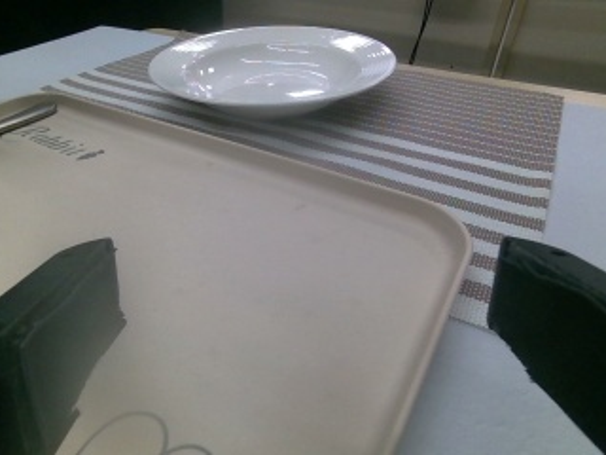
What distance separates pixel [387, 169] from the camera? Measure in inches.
10.8 in or so.

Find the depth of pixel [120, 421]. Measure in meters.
Looks like 0.137 m.

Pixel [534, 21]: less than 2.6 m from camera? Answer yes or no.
yes

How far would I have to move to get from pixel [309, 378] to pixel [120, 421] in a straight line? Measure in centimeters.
That's roughly 6.9 cm.

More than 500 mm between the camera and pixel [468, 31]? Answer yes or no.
yes

